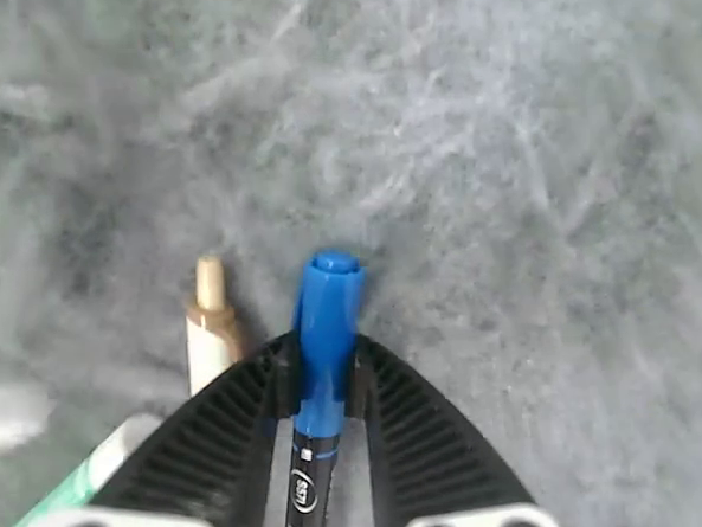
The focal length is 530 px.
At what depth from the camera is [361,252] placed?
119 millimetres

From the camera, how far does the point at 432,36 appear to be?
0.342ft

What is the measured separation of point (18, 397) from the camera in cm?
13.6

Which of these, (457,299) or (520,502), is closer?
(520,502)

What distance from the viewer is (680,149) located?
0.360ft

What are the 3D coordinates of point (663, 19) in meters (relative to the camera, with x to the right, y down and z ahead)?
(0.060, -0.047, 0.102)

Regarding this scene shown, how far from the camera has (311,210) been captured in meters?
0.116

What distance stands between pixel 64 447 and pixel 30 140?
0.079 meters

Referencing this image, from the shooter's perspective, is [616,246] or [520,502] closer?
[520,502]

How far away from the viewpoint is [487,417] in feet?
0.436

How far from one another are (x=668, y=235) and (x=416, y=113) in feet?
0.201

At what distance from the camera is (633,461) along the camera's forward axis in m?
0.136

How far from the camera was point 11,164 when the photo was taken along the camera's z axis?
11.5cm

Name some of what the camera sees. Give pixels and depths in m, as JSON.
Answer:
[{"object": "blue marker", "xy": [324, 303], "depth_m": 0.112}]

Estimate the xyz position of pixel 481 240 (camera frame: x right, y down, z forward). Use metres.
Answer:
(0.029, -0.005, 0.117)

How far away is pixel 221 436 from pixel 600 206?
8.9 cm

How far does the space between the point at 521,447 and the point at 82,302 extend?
0.113 metres

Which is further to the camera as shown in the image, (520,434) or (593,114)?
(520,434)
